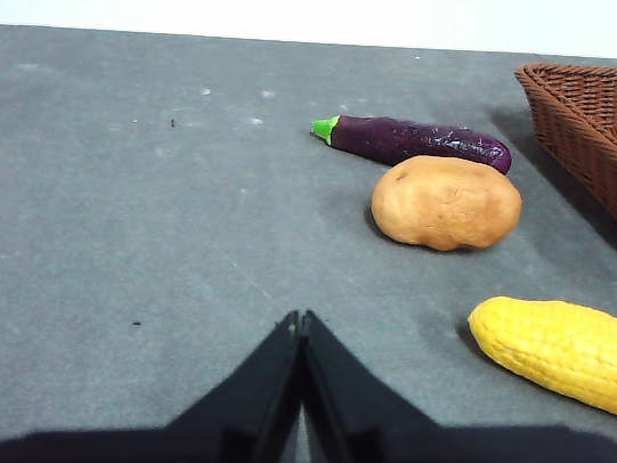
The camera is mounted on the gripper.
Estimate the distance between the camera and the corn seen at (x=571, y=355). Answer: 239 millimeters
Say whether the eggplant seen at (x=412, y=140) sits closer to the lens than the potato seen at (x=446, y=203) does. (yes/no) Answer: no
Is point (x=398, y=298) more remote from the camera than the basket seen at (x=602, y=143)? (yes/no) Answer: no
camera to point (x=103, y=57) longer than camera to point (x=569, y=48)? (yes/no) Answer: no
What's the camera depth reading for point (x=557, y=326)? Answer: 246 millimeters
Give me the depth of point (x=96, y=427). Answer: 220 millimeters
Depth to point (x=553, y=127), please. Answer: 453 millimeters
